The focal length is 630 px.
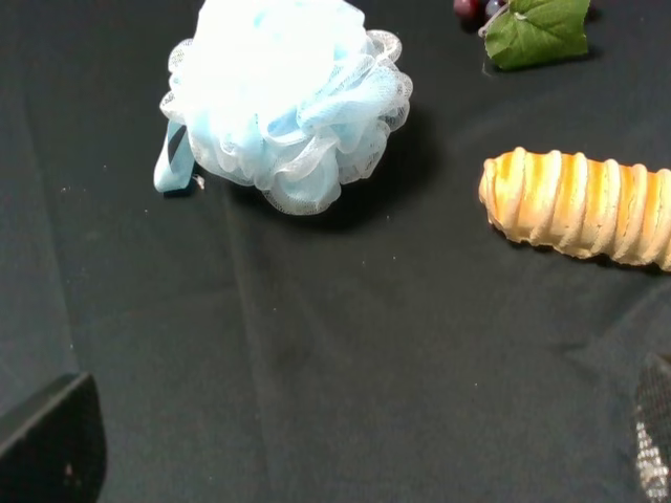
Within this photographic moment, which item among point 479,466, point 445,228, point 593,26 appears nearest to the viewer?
point 479,466

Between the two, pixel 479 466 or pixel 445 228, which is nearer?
pixel 479 466

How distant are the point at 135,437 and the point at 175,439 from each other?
23 millimetres

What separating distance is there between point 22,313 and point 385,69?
27.1cm

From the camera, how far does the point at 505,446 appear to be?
34.9 cm

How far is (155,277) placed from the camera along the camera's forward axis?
41.1 centimetres

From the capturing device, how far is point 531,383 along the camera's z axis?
14.41 inches

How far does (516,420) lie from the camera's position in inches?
14.01

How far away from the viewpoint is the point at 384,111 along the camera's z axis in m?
0.386

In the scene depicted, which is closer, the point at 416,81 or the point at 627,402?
the point at 627,402

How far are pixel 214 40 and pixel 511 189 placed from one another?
19.8 cm

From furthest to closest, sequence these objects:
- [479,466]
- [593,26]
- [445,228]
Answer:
[593,26] → [445,228] → [479,466]

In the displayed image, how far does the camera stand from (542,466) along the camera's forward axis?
1.126ft

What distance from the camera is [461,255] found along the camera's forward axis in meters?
0.410

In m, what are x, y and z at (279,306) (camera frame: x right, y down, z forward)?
(-0.039, 0.032, 0.396)

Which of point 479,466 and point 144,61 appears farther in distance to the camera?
point 144,61

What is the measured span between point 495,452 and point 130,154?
12.50 inches

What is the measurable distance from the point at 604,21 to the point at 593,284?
23.9 centimetres

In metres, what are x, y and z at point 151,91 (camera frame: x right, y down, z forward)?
(-0.146, -0.125, 0.492)

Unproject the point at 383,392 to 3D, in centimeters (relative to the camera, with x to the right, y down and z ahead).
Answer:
(2.4, 8.0, 36.7)

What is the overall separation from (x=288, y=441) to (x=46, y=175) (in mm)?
261

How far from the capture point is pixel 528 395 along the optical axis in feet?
1.190

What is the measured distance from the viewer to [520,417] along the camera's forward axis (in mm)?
357
